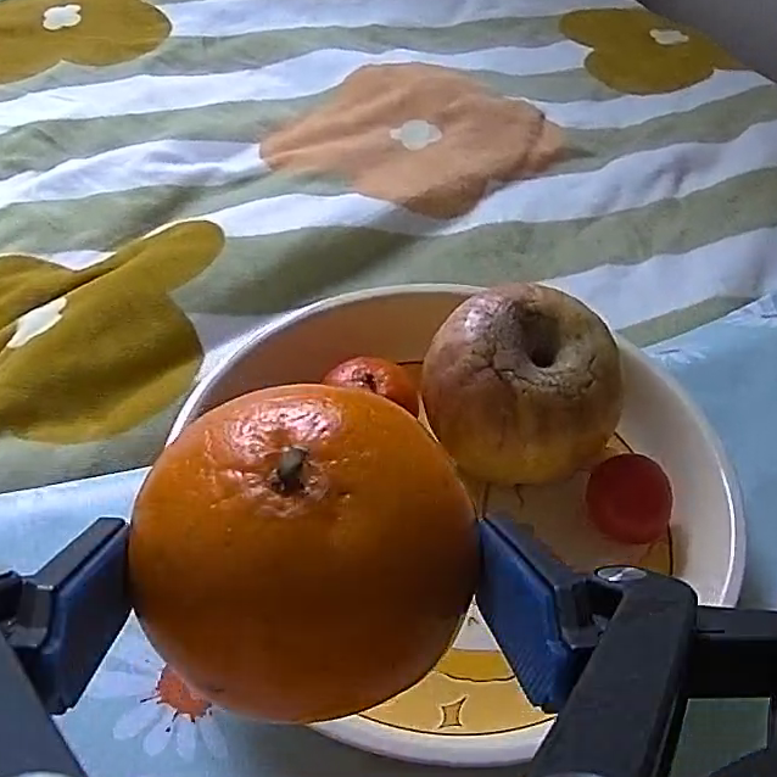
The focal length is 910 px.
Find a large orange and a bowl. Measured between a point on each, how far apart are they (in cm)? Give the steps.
Large orange: at (303, 531), depth ≈ 12.5 cm
Bowl: at (465, 713), depth ≈ 26.0 cm
Gap across the image ≈ 10.3 cm
Depth gap = 26.0 - 12.5 = 13.5 cm
Straight-line distance = √(gap across the image² + depth gap²) = √(10.3² + 13.5²) = 17.0 cm
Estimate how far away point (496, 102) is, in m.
0.890
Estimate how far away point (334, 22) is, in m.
1.032
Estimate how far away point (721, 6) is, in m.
1.161
